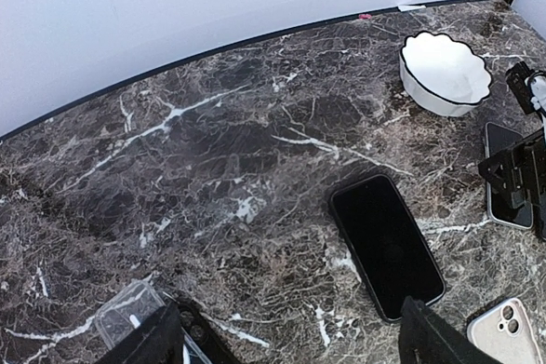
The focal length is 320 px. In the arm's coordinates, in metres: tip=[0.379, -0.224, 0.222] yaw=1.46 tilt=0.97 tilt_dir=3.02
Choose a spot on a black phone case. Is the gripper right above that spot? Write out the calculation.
Black phone case: pixel (339, 192)
Spot straight below the gripper: (287, 329)
Offset right in the image ≈ 0.055 m
Offset up in the image ≈ 0.137 m
Image right, in the arm's axes = (cos(yaw), sin(yaw)) = (cos(1.46), sin(1.46)) = (0.111, 0.994)
Image up, in the arm's axes = (-sin(yaw), cos(yaw)) = (-0.994, 0.111)
Move = offset right * image right + offset up * image up = 0.055 * (0.111, 0.994) + 0.137 * (-0.994, 0.111) = (-0.130, 0.070) m
New position = tip + move = (0.379, -0.224) + (-0.130, 0.070) = (0.249, -0.154) m
Length of the move = sqrt((-0.130)^2 + 0.070^2) = 0.148 m
Lined up (within 0.02 m)? 0.148 >= 0.02, so no
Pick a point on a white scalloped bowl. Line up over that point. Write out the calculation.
White scalloped bowl: pixel (446, 78)
Spot straight below the gripper: (287, 329)
Offset right in the image ≈ 0.233 m
Offset up in the image ≈ 0.308 m
Image right, in the arm's axes = (cos(yaw), sin(yaw)) = (cos(1.46), sin(1.46)) = (0.111, 0.994)
Image up, in the arm's axes = (-sin(yaw), cos(yaw)) = (-0.994, 0.111)
Move = offset right * image right + offset up * image up = 0.233 * (0.111, 0.994) + 0.308 * (-0.994, 0.111) = (-0.280, 0.266) m
New position = tip + move = (0.379, -0.224) + (-0.280, 0.266) = (0.099, 0.042) m
Length of the move = sqrt((-0.280)^2 + 0.266^2) = 0.386 m
Already lined up (within 0.02 m)? 0.386 >= 0.02, so no
